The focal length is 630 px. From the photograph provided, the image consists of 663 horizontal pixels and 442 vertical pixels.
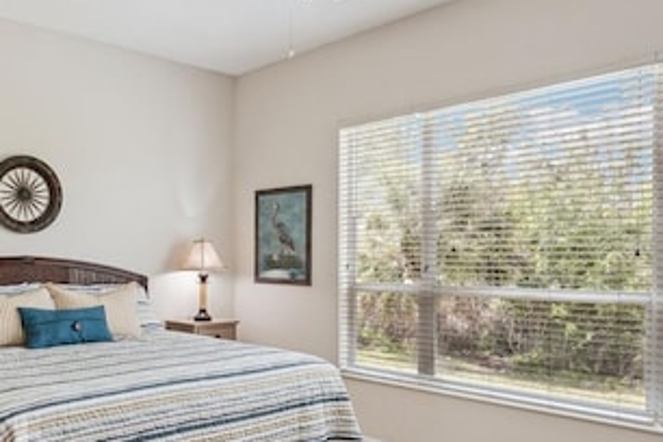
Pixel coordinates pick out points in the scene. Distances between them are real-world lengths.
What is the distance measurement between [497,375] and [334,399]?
114 centimetres

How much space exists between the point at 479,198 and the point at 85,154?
8.48 feet

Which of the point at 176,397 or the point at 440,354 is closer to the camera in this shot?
the point at 176,397

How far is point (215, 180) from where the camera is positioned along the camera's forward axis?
5118 millimetres

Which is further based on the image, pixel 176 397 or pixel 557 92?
pixel 557 92

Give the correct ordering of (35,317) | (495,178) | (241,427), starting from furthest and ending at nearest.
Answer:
1. (495,178)
2. (35,317)
3. (241,427)

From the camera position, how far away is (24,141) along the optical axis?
3.88 m

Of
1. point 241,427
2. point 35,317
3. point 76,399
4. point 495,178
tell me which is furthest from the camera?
point 495,178

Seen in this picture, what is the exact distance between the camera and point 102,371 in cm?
257

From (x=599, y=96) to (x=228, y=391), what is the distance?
235 centimetres

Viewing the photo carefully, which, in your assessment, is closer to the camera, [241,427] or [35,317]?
[241,427]

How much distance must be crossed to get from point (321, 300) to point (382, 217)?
0.76 metres

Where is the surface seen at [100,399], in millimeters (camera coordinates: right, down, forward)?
(-851, 661, 2184)

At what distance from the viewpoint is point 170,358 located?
2932mm

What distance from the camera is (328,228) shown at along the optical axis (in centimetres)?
461

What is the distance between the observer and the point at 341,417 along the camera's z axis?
309 centimetres

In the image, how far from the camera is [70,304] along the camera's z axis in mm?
3477

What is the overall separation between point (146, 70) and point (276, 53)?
977mm

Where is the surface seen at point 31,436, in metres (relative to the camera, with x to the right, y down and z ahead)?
(-1.00, 0.72, 1.92)

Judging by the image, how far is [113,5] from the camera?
3.71m

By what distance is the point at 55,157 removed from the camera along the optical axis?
405 centimetres

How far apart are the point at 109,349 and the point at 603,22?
2.96 meters

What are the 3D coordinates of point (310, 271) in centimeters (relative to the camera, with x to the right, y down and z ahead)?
(-18, 38, 469)
